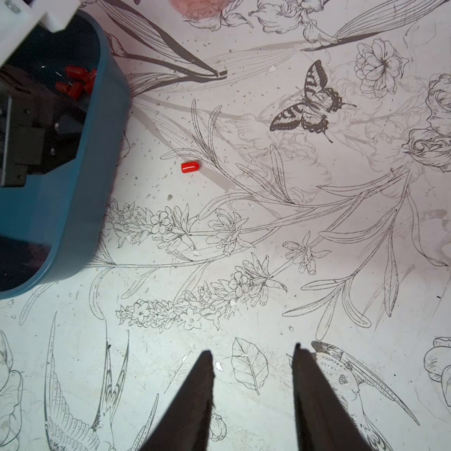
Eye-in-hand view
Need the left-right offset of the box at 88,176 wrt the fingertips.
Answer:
From here, 14.6 centimeters left.
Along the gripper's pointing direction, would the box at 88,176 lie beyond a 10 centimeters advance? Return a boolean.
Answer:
true
